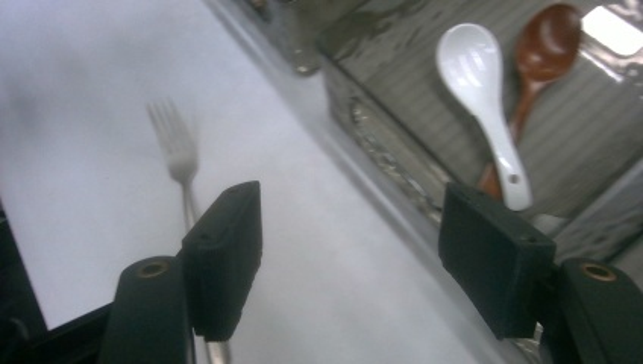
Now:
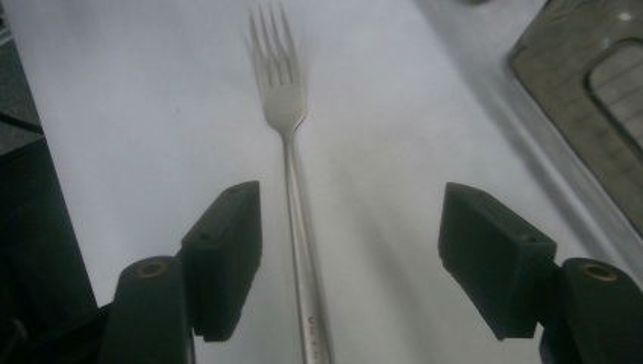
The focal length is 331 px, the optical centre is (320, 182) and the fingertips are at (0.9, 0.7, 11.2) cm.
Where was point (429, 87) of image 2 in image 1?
[281, 136]
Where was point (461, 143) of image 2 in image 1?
[305, 170]
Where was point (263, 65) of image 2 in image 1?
[163, 140]
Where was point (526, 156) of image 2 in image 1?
[349, 173]
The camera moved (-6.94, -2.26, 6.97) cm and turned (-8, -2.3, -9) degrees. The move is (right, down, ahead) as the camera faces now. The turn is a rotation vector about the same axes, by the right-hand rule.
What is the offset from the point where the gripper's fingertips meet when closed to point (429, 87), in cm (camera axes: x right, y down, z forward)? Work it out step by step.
Same point in image 1: (281, 136)
Lens distortion: small
Corrected for the turn = (281, 136) rotated by (8, 2.3, 9) degrees = (305, 83)
Parallax in x = 305 - 429 = -124 px
Pixels from centre = 305 - 320 = -15 px
Depth = (focal length * move right - pixels from centre * move ahead) / parallax = (331 * (-6.94) - (-15) * 6.97) / (-124) = (-2297.14 - (-104.55)) / (-124) = -2192.59 / (-124) = 17.7 cm
Right of the camera = (x - centre x) * depth / focal length = (429 - 320) * 17.7 / 331 = 5.8 cm
Down from the camera = (y - centre y) * depth / focal length = (87 - 182) * 17.7 / 331 = -5.1 cm
Offset = (right, down, depth) - fingertips = (5.8, -5.1, 17.7) - (0.9, 0.7, 11.2) = (4.9, -5.8, 6.5) cm
Between the fingers? no
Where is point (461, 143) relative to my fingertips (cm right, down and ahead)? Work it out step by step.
Same point in image 1: (305, 170)
Lens distortion: small
Corrected for the turn = (305, 170) rotated by (8, 2.3, 9) degrees = (324, 122)
Parallax in x = 324 - 461 = -137 px
Pixels from centre = 324 - 320 = 4 px
Depth = (focal length * move right - pixels from centre * move ahead) / parallax = (331 * (-6.94) - 4 * 6.97) / (-137) = (-2297.14 - 27.88) / (-137) = -2325.02 / (-137) = 17.0 cm
Right of the camera = (x - centre x) * depth / focal length = (461 - 320) * 17.0 / 331 = 7.2 cm
Down from the camera = (y - centre y) * depth / focal length = (143 - 182) * 17.0 / 331 = -2.0 cm
Offset = (right, down, depth) - fingertips = (7.2, -2.0, 17.0) - (0.9, 0.7, 11.2) = (6.3, -2.7, 5.8) cm
Between the fingers? no
